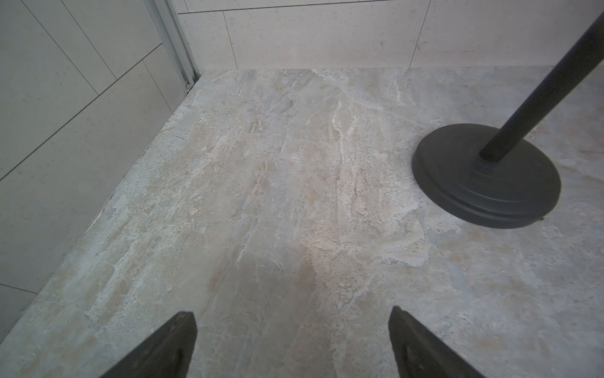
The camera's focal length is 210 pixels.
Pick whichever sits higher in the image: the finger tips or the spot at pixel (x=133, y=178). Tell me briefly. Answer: In the image, the spot at pixel (x=133, y=178) appears higher than the finger tips.
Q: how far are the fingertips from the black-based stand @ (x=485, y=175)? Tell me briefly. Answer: The Euclidean distance from the gripper fingertips to the black-based stand @ (x=485, y=175) is 200 mm.
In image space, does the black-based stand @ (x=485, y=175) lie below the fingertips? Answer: No.
